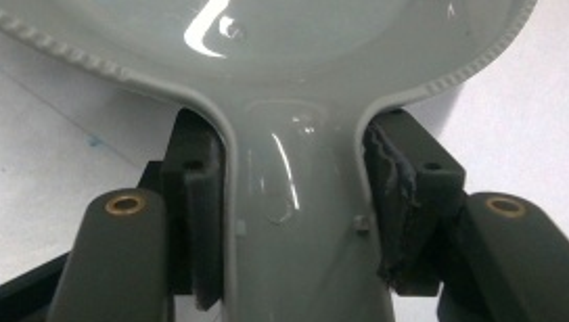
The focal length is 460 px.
**Determine the distance from the surface at (547, 90) to the surface at (398, 11). I need it in mm. Leave out the unit.**
70

**Find the distance between the surface at (203, 214) and the camera. I need it in mm. Leave out the unit.**
77

**Check whether the distance from the camera to the surface at (398, 11) is below 160 millimetres.**
Yes.

**Is the camera closer to the surface at (137, 32) than to the surface at (555, 49)?**
Yes.

**How far away from the viewer does the surface at (105, 88) sit in mm? Leave out the unit.**
116

